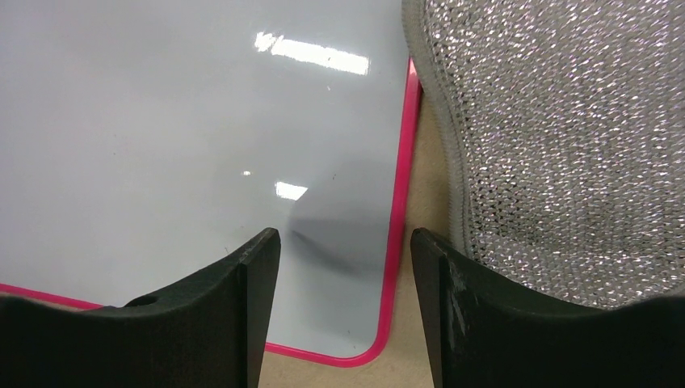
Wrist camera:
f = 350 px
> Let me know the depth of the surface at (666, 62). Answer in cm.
About 11.0 cm
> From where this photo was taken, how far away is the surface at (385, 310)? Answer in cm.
About 17.0 cm
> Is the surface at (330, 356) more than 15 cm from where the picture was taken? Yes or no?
Yes
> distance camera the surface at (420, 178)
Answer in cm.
About 14.7 cm
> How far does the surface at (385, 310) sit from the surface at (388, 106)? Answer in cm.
About 9.6 cm
